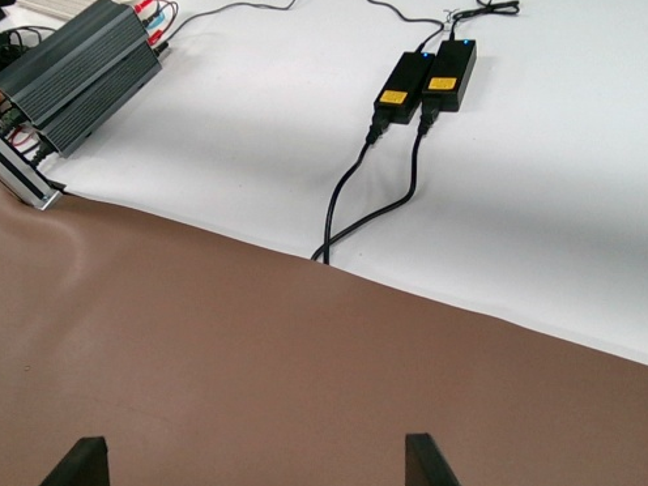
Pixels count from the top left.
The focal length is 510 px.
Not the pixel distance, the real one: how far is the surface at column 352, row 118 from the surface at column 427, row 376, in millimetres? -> Approximately 376 millimetres
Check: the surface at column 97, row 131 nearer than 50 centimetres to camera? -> No
